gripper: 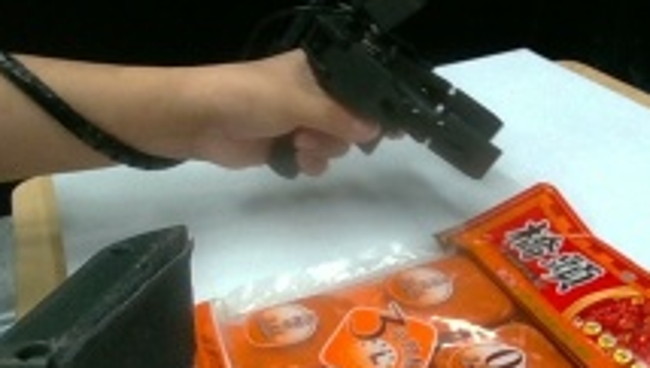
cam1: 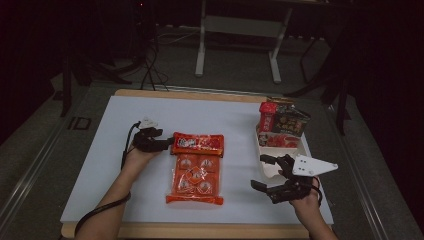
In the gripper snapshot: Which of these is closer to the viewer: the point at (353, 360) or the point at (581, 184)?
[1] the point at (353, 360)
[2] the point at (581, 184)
1
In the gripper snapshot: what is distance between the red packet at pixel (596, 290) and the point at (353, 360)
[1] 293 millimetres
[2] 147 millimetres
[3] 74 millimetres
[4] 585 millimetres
2
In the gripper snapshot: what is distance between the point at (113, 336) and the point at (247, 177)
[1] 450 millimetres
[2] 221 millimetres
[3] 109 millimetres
1
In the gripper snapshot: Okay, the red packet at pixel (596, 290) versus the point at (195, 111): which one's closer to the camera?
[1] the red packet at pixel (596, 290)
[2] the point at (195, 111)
1
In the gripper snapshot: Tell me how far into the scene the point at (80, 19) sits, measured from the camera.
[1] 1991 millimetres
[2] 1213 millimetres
2
